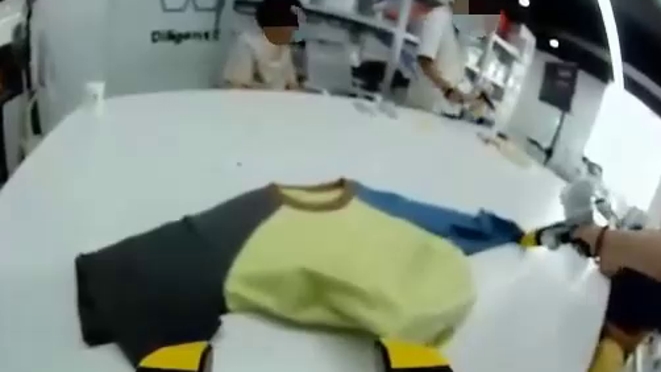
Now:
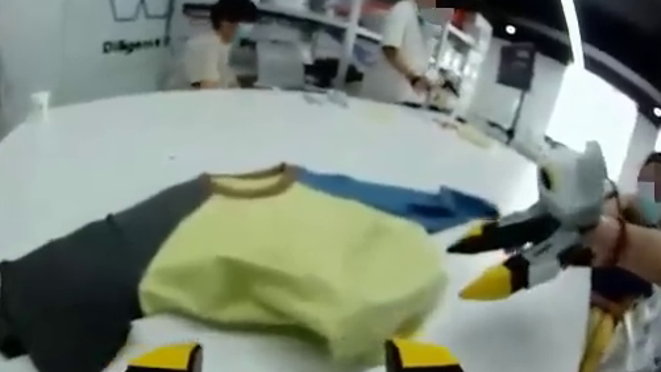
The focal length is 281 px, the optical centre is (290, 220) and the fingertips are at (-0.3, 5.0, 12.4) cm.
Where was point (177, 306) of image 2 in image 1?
[259, 306]
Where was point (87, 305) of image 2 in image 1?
[169, 302]
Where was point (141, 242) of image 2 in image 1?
[221, 245]
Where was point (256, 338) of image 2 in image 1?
[326, 337]
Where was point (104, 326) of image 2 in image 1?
[192, 320]
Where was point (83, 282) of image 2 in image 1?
[163, 280]
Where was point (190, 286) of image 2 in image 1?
[270, 290]
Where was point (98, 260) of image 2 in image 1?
[176, 259]
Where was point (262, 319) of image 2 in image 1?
[333, 322]
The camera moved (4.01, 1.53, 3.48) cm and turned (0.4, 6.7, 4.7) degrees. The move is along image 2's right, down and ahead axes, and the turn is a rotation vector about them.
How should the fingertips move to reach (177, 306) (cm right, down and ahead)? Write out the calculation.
In image 1: (259, 306)
Lens distortion: too large to triangulate
Estimated depth ≈ 22.4 cm
Right of the camera ≈ -10.0 cm
Down from the camera ≈ 7.6 cm
From the fingertips = (right, down, depth) − fingertips = (-10.0, 7.6, 22.4) − (-0.3, 5.0, 12.4) = (-9.7, 2.6, 10.0) cm
Is that point where the fingertips would close? no
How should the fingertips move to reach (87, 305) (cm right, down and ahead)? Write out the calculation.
In image 1: (169, 302)
Lens distortion: too large to triangulate
Estimated depth ≈ 19.7 cm
Right of the camera ≈ -18.4 cm
Down from the camera ≈ 7.7 cm
From the fingertips = (right, down, depth) − fingertips = (-18.4, 7.7, 19.7) − (-0.3, 5.0, 12.4) = (-18.1, 2.7, 7.3) cm
Is that point where the fingertips would close? no
